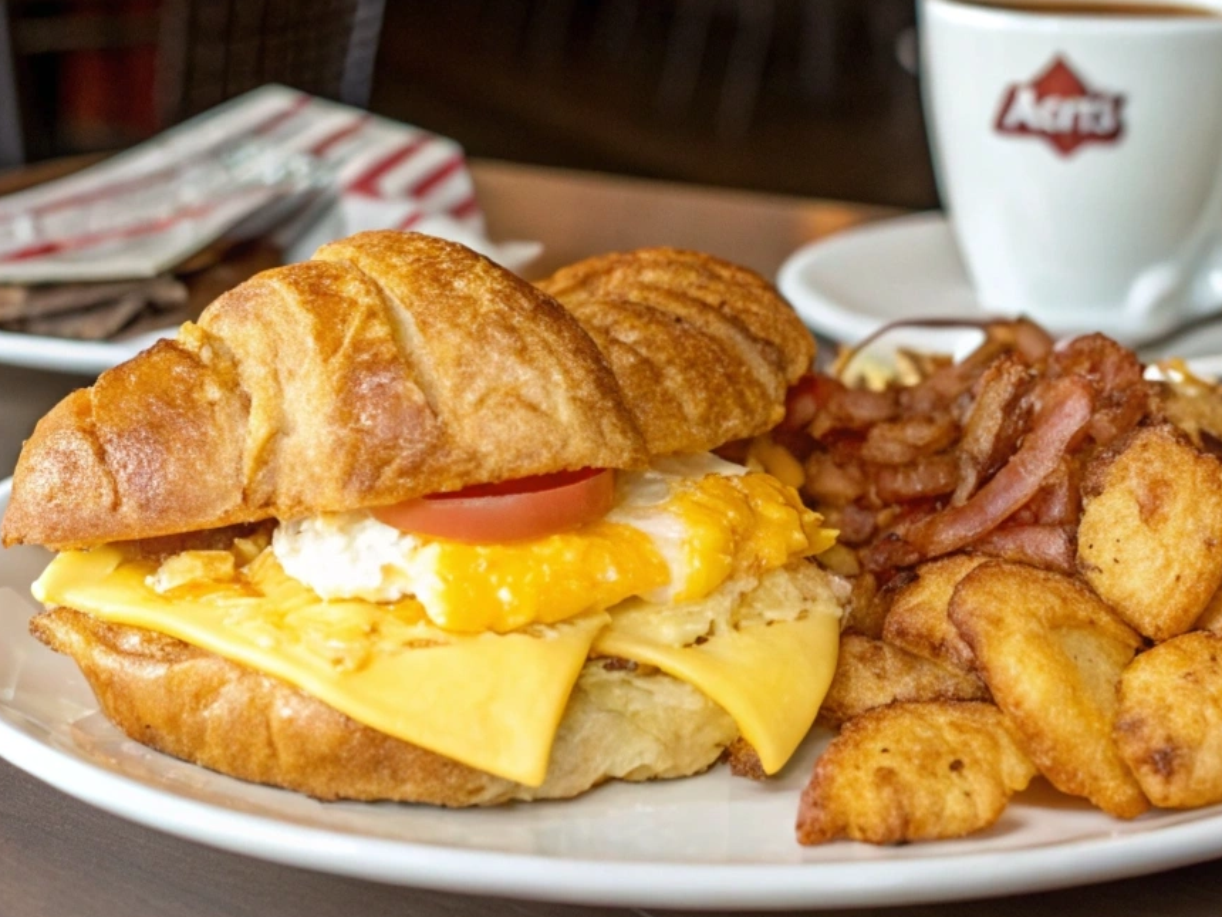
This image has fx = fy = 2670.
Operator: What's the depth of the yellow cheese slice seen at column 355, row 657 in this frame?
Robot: It's roughly 16.9 in from the lens.
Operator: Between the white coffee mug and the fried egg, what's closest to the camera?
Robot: The fried egg, by the look of it.
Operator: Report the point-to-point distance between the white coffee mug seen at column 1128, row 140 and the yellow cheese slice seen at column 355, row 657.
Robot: I'd say 13.6 in.
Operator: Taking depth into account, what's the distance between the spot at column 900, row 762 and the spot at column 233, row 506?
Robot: ~4.6 in
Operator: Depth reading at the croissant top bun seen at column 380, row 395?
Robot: About 17.2 in.
